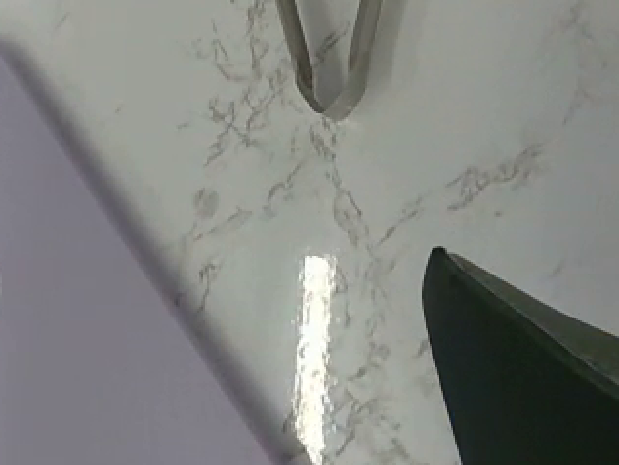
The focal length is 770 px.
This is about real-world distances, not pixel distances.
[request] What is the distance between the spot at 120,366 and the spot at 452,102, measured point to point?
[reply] around 18.8 cm
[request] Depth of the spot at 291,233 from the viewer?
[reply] around 32.5 cm
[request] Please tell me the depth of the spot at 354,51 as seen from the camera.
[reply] around 30.9 cm
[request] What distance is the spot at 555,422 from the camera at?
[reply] around 10.0 cm
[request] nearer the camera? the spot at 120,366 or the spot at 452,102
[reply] the spot at 452,102
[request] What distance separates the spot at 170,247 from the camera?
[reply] around 34.6 cm
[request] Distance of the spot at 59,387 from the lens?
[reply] around 36.3 cm
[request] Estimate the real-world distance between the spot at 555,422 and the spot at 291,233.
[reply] around 22.9 cm
